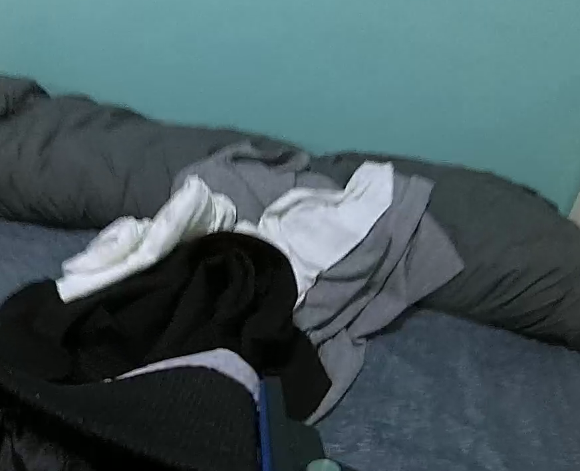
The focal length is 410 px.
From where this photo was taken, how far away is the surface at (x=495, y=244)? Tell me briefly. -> The depth is 71.9 centimeters.
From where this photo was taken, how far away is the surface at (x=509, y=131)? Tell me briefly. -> The depth is 95.0 centimeters.
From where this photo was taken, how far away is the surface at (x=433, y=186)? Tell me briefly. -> The depth is 81.1 centimeters.
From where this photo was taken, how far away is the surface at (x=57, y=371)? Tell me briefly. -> The depth is 40.3 centimeters.
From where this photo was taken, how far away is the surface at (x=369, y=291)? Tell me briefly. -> The depth is 66.9 centimeters.
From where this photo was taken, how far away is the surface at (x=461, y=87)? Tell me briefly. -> The depth is 91.6 centimeters.
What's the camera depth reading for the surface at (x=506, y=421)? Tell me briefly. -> About 55.5 centimeters.
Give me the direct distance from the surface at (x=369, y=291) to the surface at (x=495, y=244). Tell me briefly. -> Estimated: 28.3 centimeters.
